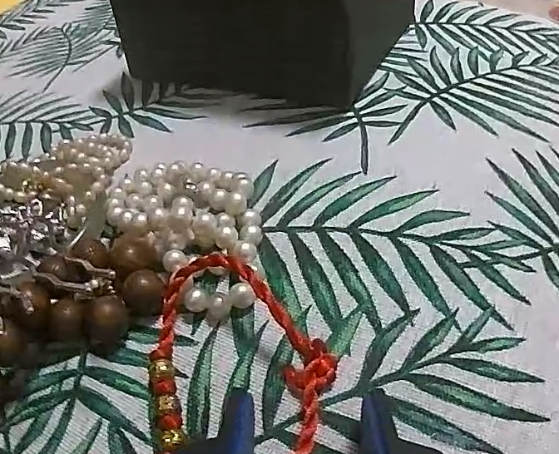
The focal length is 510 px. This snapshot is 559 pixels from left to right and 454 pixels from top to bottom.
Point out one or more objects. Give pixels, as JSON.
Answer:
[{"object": "red cord bracelet", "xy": [256, 359]}]

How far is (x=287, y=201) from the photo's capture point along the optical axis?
0.188 metres

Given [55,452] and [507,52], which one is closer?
[55,452]

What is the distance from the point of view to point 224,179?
187 mm

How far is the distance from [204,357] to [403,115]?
14.2cm

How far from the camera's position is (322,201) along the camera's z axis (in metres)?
0.186

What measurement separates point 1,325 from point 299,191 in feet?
0.375

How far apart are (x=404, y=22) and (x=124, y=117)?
0.170 m

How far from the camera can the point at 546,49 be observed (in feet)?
0.899

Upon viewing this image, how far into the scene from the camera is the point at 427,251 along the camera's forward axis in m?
0.165

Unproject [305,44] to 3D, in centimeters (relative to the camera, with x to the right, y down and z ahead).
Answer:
(1.1, -7.9, 21.2)

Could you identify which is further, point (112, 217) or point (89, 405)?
point (112, 217)

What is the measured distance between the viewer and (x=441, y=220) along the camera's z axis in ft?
0.572

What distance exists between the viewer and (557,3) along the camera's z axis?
3.650 ft

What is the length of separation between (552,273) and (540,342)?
0.097 feet

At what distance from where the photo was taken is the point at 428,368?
0.438ft

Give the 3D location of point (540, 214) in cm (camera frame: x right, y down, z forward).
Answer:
(9.6, -0.6, 17.3)
